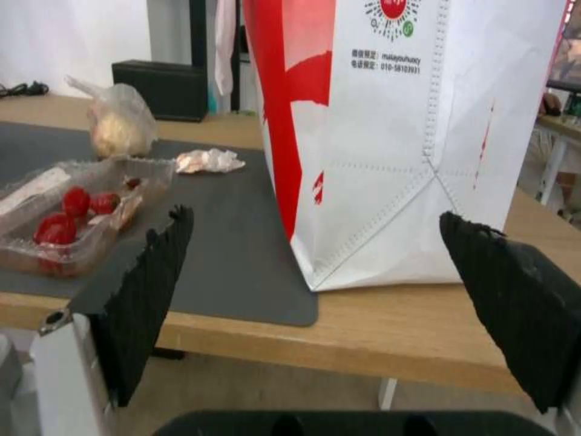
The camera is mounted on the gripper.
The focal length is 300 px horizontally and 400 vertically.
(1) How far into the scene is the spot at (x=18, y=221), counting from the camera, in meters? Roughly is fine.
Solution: 0.32 m.
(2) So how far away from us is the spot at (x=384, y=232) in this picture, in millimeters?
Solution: 272 mm.
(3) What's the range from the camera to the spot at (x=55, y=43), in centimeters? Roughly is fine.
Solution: 84 cm.
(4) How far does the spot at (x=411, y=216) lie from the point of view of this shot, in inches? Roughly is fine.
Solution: 11 in.
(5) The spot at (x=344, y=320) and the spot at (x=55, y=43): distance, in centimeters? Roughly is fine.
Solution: 103 cm.
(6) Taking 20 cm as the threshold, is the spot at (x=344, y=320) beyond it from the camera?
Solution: Yes.
